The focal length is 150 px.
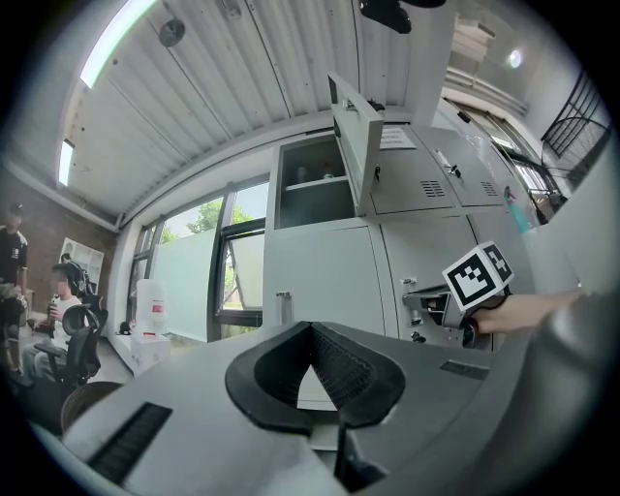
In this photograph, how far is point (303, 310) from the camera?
33.0 centimetres

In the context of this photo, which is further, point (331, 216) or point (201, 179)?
point (201, 179)

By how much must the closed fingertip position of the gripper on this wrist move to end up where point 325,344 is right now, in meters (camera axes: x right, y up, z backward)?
(0.001, -0.009, 0.025)

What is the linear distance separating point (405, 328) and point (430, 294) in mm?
120

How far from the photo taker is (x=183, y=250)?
61.67 inches

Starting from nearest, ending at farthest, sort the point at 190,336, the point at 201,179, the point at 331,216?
the point at 331,216, the point at 190,336, the point at 201,179

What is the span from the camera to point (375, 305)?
0.992 feet

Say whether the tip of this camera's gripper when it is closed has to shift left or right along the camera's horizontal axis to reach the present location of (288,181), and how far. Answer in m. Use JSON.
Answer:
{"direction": "left", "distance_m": 0.098}

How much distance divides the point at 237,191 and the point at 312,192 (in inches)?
62.45

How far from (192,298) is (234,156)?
166.0 centimetres

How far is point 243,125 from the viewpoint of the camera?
1.227 meters

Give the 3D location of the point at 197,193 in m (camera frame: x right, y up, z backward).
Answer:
(-1.574, 0.767, -1.665)

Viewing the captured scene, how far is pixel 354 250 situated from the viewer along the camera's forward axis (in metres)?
0.353

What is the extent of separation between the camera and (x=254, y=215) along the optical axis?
1528 millimetres

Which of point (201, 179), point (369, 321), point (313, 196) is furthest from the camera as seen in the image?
point (201, 179)

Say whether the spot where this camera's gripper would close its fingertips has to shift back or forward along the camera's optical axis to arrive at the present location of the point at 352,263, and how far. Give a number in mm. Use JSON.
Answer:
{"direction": "forward", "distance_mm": 234}

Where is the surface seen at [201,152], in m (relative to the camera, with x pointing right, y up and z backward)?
(-1.388, 1.219, -1.401)

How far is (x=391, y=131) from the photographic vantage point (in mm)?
467

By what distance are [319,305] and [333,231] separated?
192 mm

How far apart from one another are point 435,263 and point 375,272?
16.0cm

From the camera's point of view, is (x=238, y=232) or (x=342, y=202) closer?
(x=342, y=202)

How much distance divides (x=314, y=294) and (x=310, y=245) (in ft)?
0.407

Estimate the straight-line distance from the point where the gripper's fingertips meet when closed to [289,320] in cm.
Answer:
25.5

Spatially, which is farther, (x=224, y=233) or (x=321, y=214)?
(x=224, y=233)

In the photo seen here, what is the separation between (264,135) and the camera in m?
1.218

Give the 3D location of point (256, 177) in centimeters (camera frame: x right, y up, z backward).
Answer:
(-65.8, 85.9, -161.8)

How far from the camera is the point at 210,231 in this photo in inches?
60.60
